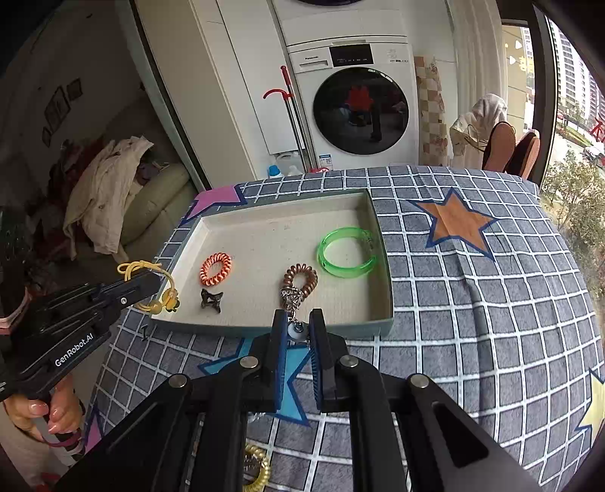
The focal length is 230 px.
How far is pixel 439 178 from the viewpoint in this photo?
0.352 meters

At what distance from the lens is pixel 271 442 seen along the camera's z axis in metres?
0.164

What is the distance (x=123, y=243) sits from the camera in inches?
36.49

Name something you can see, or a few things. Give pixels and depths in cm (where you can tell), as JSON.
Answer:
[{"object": "silver charm pendant", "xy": [292, 299], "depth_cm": 25.4}, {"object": "brown coil tie", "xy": [301, 278]}, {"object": "orange coil tie", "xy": [216, 269]}, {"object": "green bangle", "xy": [348, 252]}, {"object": "tray", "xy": [384, 265], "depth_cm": 23.5}]

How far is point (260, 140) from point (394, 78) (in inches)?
31.49

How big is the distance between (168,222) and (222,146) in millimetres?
428

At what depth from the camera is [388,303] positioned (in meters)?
0.206

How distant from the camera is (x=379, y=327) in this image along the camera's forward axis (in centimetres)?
19.5

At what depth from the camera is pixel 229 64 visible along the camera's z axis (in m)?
0.787

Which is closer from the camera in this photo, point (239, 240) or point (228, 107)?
point (239, 240)

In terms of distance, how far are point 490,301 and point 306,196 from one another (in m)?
0.295

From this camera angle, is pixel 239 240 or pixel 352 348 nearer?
pixel 352 348

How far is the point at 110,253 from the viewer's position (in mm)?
868

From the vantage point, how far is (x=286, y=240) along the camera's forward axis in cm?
33.4

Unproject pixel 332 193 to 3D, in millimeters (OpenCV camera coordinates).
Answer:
(54, -97, 336)

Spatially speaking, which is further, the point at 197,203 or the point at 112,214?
the point at 112,214

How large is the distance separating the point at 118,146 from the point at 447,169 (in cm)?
151.8

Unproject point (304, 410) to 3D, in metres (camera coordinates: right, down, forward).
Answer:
(0.007, 0.140, 0.181)
